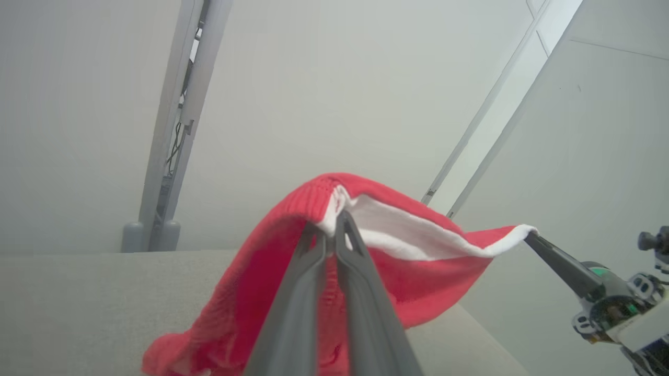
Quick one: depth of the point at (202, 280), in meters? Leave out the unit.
0.361
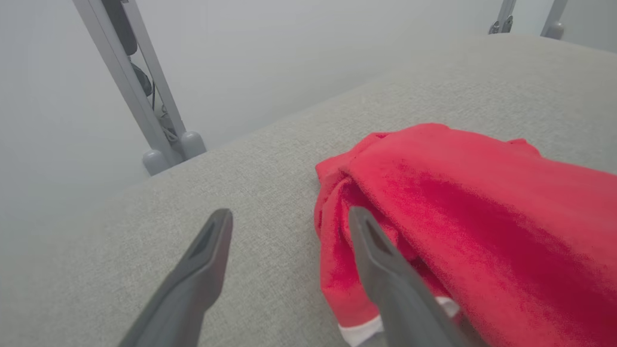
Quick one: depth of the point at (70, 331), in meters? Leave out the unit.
0.157
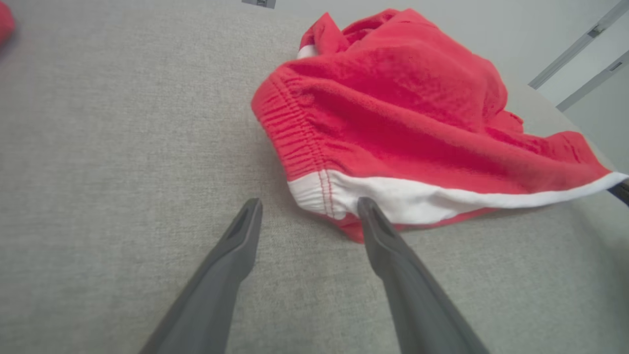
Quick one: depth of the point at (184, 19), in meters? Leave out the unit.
0.192
